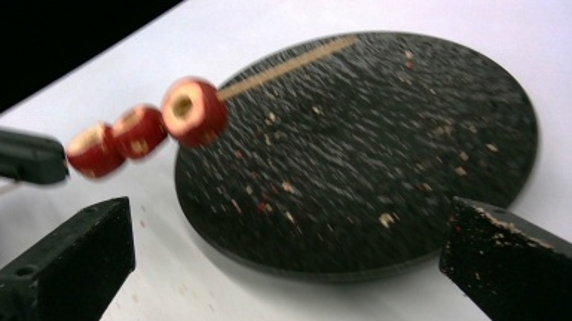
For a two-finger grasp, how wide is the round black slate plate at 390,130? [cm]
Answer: about 19.0 cm
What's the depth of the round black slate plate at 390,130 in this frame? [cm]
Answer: about 19.8 cm
